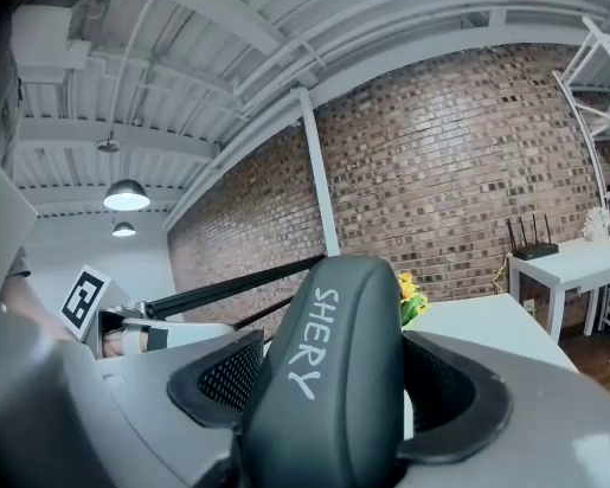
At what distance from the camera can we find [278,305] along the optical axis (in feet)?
3.588

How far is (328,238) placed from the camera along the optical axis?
134.1cm

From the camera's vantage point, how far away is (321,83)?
4.539 ft

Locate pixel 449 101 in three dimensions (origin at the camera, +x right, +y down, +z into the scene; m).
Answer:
(0.967, -1.016, 0.796)

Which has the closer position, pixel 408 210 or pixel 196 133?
pixel 408 210

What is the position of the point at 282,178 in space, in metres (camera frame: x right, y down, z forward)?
(-0.237, -0.666, 1.764)

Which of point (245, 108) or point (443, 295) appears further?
point (245, 108)

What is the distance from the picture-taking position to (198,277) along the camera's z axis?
338.4cm

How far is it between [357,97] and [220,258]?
2.675 metres

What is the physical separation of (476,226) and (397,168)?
2.205 ft

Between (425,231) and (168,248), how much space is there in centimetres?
614.6

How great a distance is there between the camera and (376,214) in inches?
48.93

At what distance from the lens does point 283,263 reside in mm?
1861

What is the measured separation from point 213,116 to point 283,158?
123.1 centimetres

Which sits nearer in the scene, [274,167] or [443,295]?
[443,295]

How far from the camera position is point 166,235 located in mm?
4785

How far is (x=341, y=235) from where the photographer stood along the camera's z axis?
4.701 feet

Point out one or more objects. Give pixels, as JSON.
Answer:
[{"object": "glasses case", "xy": [326, 314]}]
